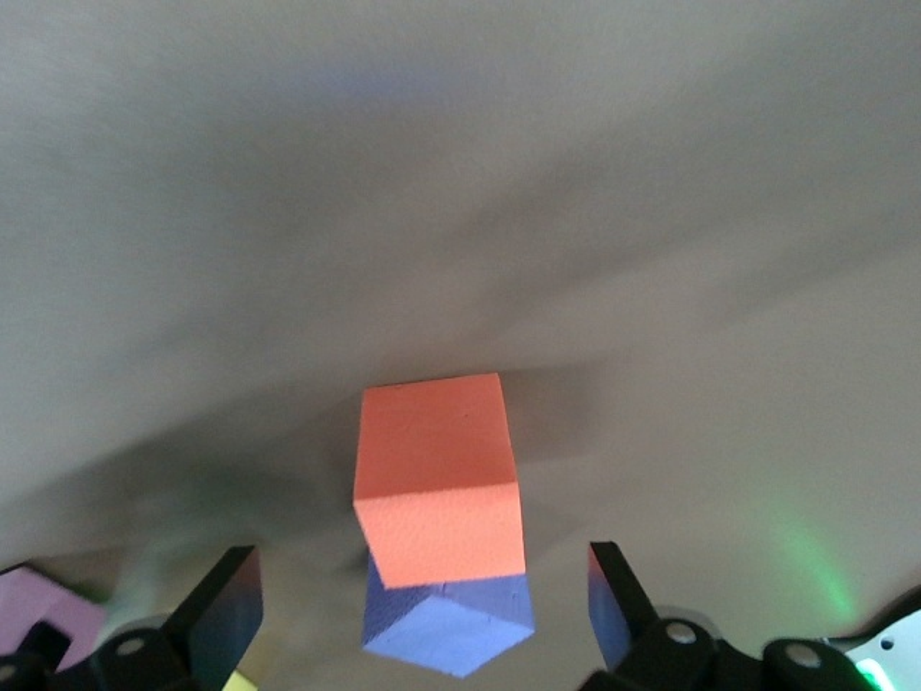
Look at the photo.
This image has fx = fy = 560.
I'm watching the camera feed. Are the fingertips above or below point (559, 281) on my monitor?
below
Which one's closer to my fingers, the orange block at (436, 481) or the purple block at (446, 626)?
the orange block
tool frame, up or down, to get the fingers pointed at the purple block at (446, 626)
down
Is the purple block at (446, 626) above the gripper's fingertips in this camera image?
no
